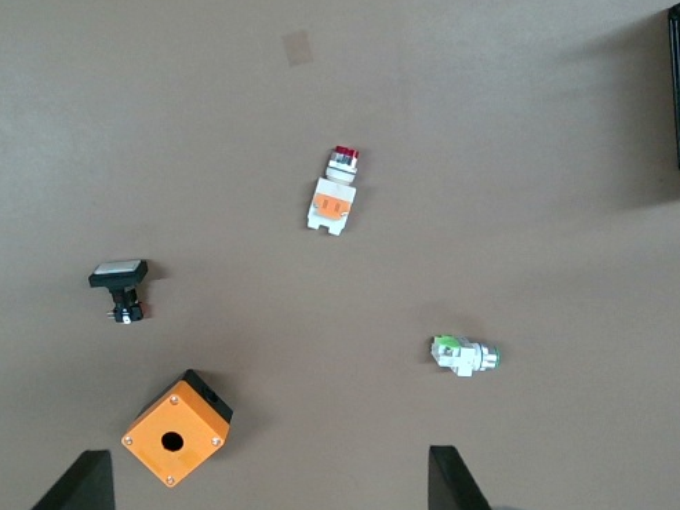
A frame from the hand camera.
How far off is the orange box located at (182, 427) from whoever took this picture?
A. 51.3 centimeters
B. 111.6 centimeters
A
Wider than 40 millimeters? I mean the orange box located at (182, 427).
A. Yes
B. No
A
